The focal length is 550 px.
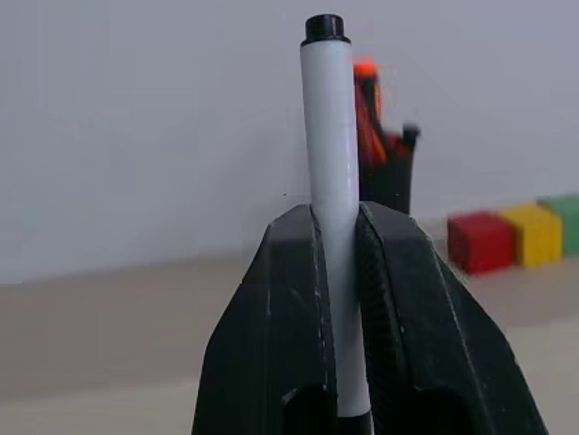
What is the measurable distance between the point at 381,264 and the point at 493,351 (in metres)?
0.018

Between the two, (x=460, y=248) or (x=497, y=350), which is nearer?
(x=497, y=350)

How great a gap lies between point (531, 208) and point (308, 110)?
43.7 centimetres

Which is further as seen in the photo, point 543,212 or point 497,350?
point 543,212

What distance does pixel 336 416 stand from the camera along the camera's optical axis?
0.205 ft

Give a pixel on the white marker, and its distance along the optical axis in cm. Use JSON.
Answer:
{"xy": [330, 201], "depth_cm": 9.5}

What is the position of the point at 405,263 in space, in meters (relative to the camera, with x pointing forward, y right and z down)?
(0.075, 0.016, 0.006)

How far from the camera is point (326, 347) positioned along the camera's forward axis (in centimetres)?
6.5

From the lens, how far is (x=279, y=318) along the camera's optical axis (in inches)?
2.65

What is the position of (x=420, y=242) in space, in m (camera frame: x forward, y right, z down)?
(0.080, 0.019, 0.004)

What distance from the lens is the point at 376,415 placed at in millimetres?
73

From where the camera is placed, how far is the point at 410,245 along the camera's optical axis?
3.09 inches

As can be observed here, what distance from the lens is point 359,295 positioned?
9.0cm

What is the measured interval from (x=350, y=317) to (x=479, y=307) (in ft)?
0.094

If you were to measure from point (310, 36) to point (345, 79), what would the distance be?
11 mm

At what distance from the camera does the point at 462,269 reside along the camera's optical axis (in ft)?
1.578

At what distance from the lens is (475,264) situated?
467mm
